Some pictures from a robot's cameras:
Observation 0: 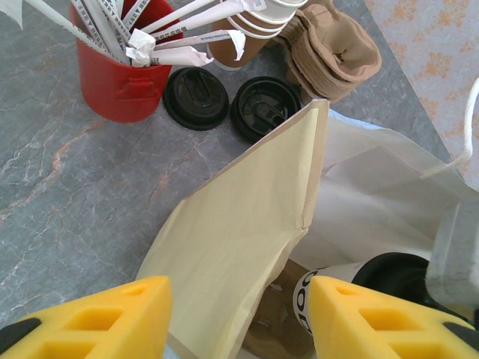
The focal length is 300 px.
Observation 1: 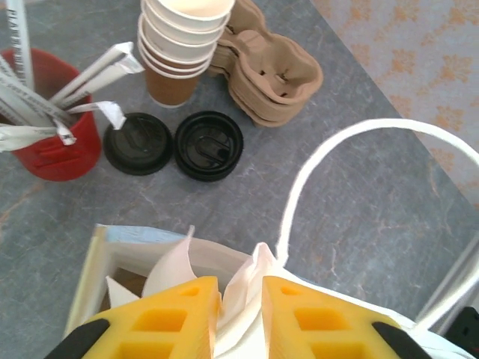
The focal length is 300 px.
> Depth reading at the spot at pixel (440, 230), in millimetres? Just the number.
519
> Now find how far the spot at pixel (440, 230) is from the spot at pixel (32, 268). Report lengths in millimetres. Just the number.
621
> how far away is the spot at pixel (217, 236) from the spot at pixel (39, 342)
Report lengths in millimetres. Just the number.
219
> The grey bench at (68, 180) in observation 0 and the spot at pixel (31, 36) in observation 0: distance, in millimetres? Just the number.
175
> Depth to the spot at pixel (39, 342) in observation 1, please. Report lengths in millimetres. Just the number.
300
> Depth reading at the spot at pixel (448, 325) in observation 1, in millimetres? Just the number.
459
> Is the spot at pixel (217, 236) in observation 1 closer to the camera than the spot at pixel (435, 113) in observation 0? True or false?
True.
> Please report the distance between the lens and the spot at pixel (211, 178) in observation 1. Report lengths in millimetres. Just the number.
382
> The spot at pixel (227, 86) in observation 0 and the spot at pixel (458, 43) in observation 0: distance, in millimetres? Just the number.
486
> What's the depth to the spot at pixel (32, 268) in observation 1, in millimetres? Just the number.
317
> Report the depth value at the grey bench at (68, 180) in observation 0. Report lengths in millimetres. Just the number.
311
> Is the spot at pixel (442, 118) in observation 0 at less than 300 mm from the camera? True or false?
False.
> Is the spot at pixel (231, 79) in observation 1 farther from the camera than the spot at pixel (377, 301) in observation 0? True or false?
True.
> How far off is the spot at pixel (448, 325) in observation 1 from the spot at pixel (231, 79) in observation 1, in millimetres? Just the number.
506
